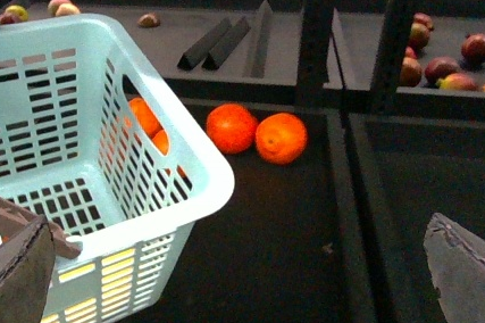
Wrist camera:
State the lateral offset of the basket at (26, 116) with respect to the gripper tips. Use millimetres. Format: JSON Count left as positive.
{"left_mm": 190}

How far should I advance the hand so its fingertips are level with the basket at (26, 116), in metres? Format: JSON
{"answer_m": 0.353}

